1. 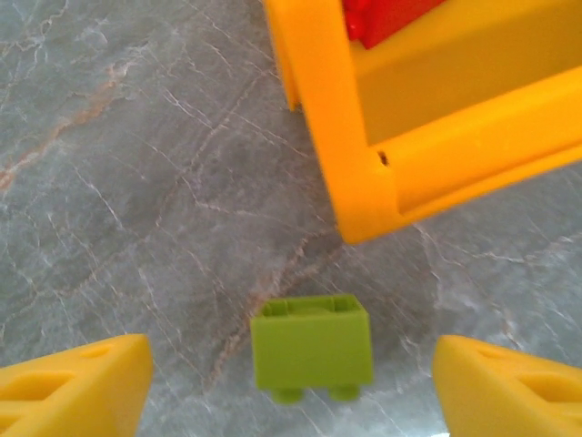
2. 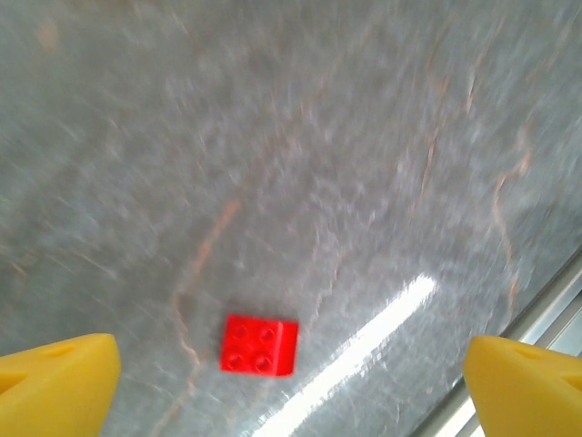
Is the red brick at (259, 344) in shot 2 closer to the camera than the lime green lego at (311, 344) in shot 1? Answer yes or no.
No
